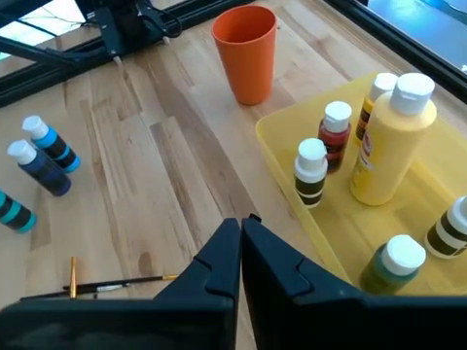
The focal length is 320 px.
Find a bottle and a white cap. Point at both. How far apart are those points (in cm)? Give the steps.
Bottle: pixel (405, 110), depth ≈ 25.6 cm
White cap: pixel (413, 88), depth ≈ 24.5 cm
Difference across the image ≈ 1.5 cm
Depth difference = 25.6 − 24.5 = 1.1 cm
Total distance = √(difference across the image² + depth difference²) = √(1.5² + 1.1²) = 1.9 cm
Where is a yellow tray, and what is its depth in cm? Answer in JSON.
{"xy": [348, 227], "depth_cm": 36.1}
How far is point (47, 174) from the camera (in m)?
0.431
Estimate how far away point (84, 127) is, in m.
0.544
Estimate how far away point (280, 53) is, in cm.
55.2
